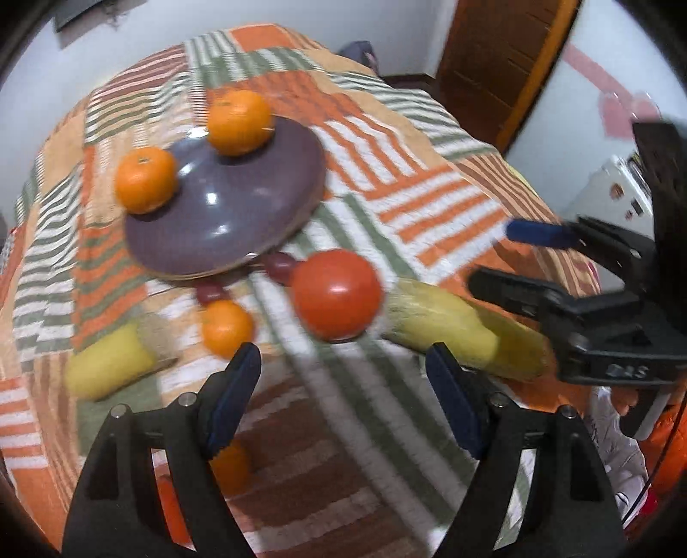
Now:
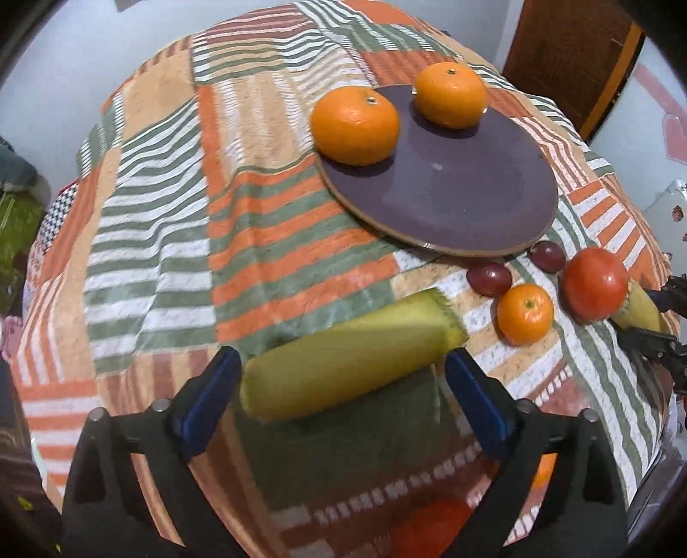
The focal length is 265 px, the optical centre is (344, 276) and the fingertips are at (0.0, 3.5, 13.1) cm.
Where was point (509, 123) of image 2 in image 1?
[302, 132]
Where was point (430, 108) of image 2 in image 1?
[217, 143]
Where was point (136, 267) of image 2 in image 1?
[40, 300]
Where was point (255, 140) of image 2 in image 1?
[102, 199]
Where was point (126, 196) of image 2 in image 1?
[39, 246]
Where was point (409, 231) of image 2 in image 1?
[153, 265]
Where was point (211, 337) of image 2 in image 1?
[70, 344]
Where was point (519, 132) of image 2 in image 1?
[307, 139]
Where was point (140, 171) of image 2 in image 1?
[48, 225]
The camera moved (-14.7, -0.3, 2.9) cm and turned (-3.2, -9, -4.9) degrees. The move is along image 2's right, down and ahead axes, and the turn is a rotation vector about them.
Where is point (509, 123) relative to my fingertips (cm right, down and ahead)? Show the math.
Same point in image 1: (302, 132)
Lens distortion: too large to triangulate
Estimated depth ≈ 18.2 cm
Right of the camera ≈ 15.5 cm
Down from the camera ≈ -14.4 cm
Offset = (right, down, depth) - fingertips = (15.5, -14.4, 18.2) - (0.0, 3.5, 13.1) = (15.5, -17.9, 5.1) cm
If I closed now, would that point be between the fingertips? no
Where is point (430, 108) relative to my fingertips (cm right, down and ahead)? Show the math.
Same point in image 1: (217, 143)
Lens distortion: too large to triangulate
Estimated depth ≈ 17.5 cm
Right of the camera ≈ 7.0 cm
Down from the camera ≈ -13.7 cm
Offset = (right, down, depth) - fingertips = (7.0, -13.7, 17.5) - (0.0, 3.5, 13.1) = (7.0, -17.2, 4.4) cm
If I closed now, would that point be between the fingertips? no
